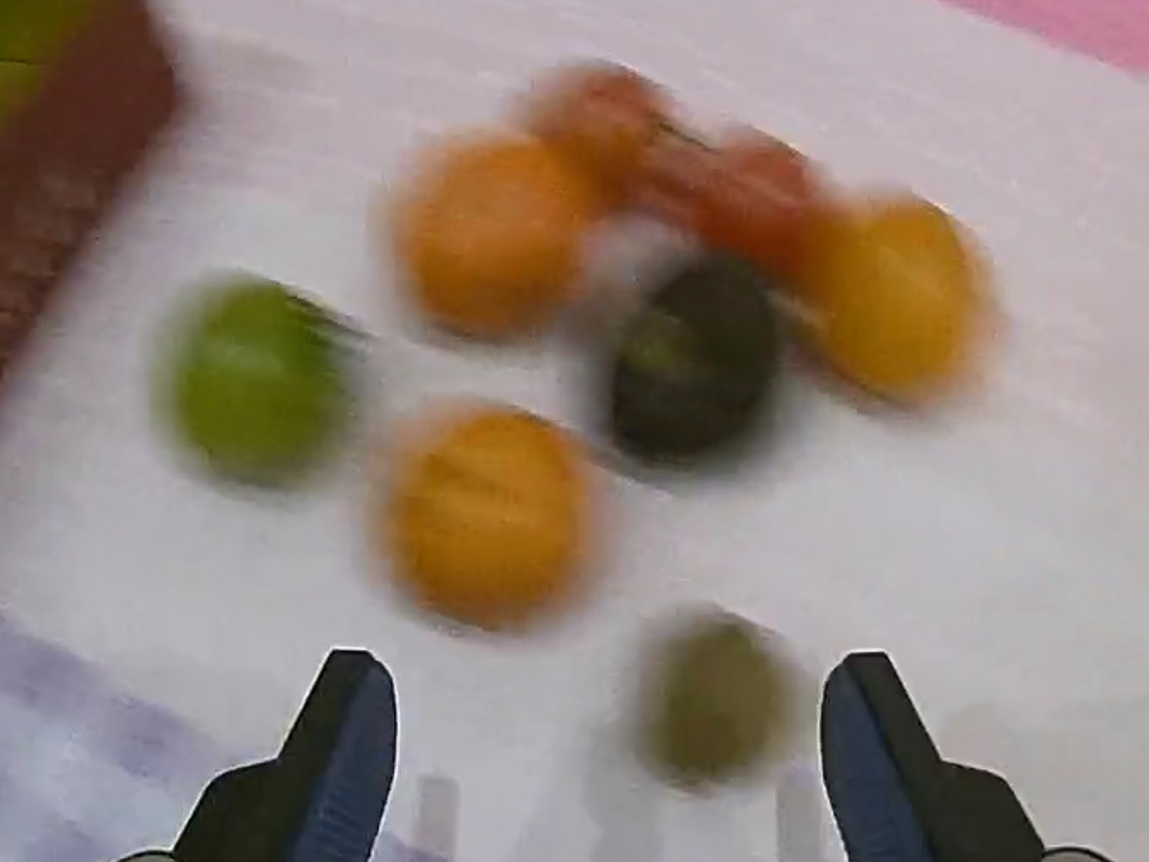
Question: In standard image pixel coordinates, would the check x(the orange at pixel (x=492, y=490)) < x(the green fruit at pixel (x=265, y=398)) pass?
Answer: no

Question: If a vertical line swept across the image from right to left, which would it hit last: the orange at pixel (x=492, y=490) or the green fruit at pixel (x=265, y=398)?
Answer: the green fruit

